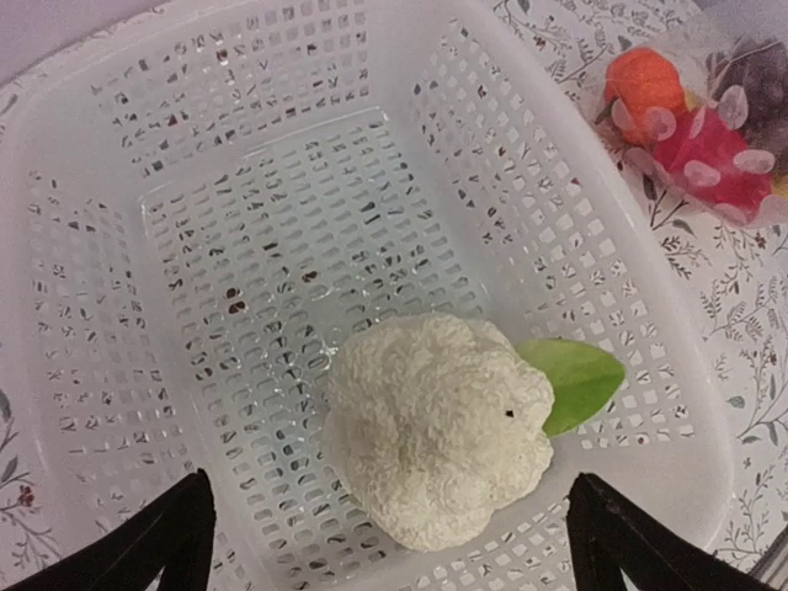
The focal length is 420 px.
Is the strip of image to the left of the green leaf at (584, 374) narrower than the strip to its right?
no
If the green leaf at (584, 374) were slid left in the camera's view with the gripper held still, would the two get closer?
yes
